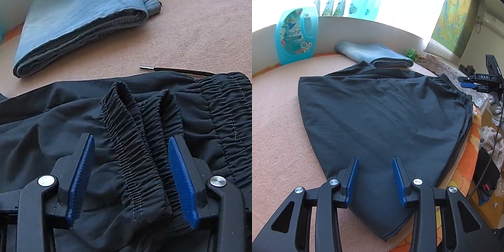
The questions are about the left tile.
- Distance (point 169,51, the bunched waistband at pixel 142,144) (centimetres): 16
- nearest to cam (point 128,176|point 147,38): point 128,176
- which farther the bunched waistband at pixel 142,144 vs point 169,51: point 169,51
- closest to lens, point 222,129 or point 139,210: point 139,210
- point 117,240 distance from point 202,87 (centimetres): 14
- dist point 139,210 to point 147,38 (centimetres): 24
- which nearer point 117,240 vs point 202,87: point 117,240
